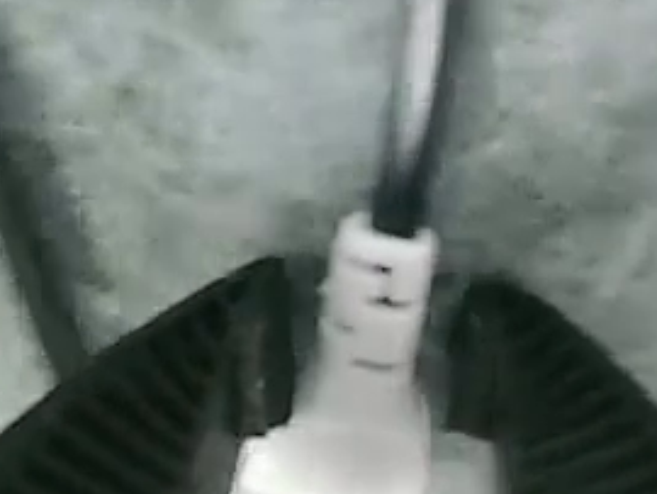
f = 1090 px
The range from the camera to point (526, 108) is 10.1 cm.
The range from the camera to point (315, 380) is 12.0 cm.
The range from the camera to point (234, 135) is 10.4 cm.
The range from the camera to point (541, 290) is 11.4 cm.
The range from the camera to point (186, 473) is 9.7 cm.
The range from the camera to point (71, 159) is 10.7 cm.
